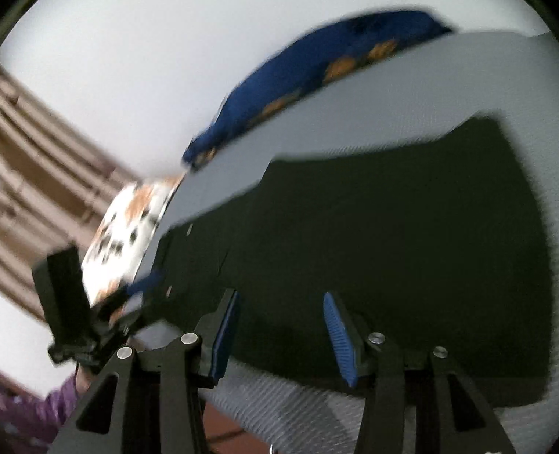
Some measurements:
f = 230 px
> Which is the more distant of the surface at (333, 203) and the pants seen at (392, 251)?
The surface at (333, 203).
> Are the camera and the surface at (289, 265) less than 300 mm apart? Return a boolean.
True
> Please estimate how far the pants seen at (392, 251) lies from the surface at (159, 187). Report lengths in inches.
Approximately 32.5 in.
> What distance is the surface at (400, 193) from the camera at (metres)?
Approximately 0.137 m.
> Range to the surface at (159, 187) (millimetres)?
Approximately 749 mm.
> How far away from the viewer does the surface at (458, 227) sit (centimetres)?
Approximately 9.8 cm.
